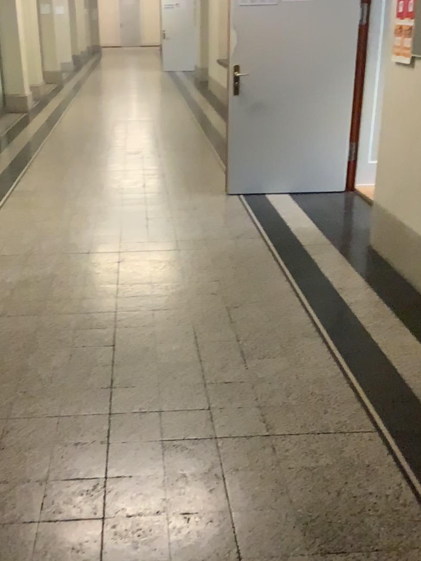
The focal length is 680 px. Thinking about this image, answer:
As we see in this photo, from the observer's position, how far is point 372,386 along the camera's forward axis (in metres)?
2.92

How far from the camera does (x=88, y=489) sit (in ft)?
7.42

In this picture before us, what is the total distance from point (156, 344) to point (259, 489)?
44.6 inches

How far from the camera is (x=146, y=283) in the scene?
3.99 m

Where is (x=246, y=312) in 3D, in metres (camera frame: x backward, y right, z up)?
(-3.62, 0.19, -0.17)

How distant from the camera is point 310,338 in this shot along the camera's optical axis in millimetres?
3343

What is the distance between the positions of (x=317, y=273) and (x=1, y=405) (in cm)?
211

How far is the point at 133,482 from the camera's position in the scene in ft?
7.55

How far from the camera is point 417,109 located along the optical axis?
149 inches

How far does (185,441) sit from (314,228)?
2.77 meters

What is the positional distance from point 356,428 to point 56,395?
1205 mm

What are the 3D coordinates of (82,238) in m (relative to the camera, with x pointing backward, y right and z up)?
(-4.73, -0.89, 0.30)

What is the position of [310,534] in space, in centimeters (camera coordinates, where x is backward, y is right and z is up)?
(-209, 30, -76)

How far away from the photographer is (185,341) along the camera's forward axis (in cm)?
330

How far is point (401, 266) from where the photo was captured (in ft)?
13.6

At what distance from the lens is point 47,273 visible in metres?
4.12
